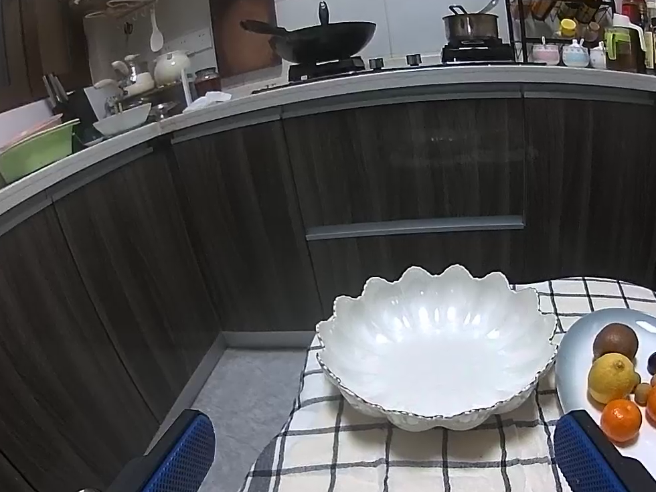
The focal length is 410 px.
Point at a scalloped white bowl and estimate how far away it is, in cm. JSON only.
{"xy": [446, 350], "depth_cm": 54.2}
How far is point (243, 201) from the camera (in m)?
1.093
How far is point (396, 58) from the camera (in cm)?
103.2
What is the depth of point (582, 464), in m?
0.089
